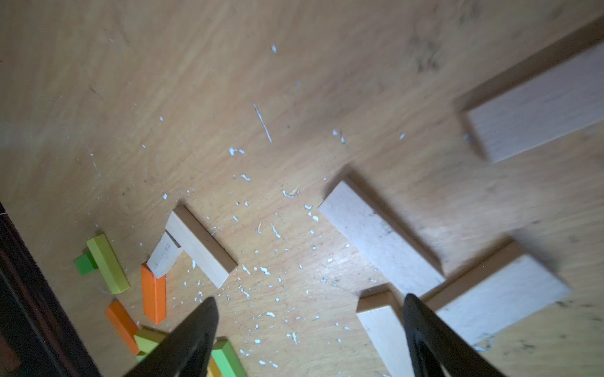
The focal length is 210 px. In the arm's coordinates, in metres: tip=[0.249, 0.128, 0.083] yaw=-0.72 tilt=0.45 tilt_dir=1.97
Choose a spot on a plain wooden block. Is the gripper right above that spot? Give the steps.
Plain wooden block: pixel (384, 245)
Where the gripper would land: (345, 231)
Gap right in the picture ≈ 0.030 m
Gap up in the picture ≈ 0.002 m
Picture right, in the arm's axes = (cos(yaw), sin(yaw)) = (cos(-0.72), sin(-0.72)) = (0.752, -0.659)
Picture up, in the arm's axes = (-sin(yaw), cos(yaw)) = (0.659, 0.752)
Move = gap right × picture right + gap up × picture up = 0.030 × (0.752, -0.659) + 0.002 × (0.659, 0.752) = (0.024, -0.018) m
New position = tip + move = (0.249, 0.128) + (0.024, -0.018) = (0.273, 0.110) m
Distance to move = √(0.024² + (-0.018)²) = 0.030 m
Lined up (within 0.02 m)? 0.030 ≥ 0.02, so no
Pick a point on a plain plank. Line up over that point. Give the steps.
Plain plank: pixel (535, 122)
Where the gripper would land: (345, 231)
Gap right in the picture ≈ 0.088 m
Gap up in the picture ≈ 0.076 m
Picture right, in the arm's axes = (cos(yaw), sin(yaw)) = (cos(-0.72), sin(-0.72)) = (0.752, -0.659)
Picture up, in the arm's axes = (-sin(yaw), cos(yaw)) = (0.659, 0.752)
Move = gap right × picture right + gap up × picture up = 0.088 × (0.752, -0.659) + 0.076 × (0.659, 0.752) = (0.116, -0.001) m
New position = tip + move = (0.249, 0.128) + (0.116, -0.001) = (0.365, 0.127) m
Distance to move = √(0.116² + (-0.001)²) = 0.116 m
Lined up to begin with (within 0.02 m)? 0.116 ≥ 0.02, so no
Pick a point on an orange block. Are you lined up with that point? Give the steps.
Orange block: pixel (153, 286)
Where the gripper would land: (345, 231)
Gap right in the picture ≈ -0.244 m
Gap up in the picture ≈ -0.118 m
Picture right, in the arm's axes = (cos(yaw), sin(yaw)) = (cos(-0.72), sin(-0.72)) = (0.752, -0.659)
Picture up, in the arm's axes = (-sin(yaw), cos(yaw)) = (0.659, 0.752)
Move = gap right × picture right + gap up × picture up = -0.244 × (0.752, -0.659) + (-0.118) × (0.659, 0.752) = (-0.261, 0.072) m
New position = tip + move = (0.249, 0.128) + (-0.261, 0.072) = (-0.012, 0.200) m
Distance to move = √((-0.261)² + 0.072²) = 0.271 m
Lined up (within 0.02 m)? 0.271 ≥ 0.02, so no
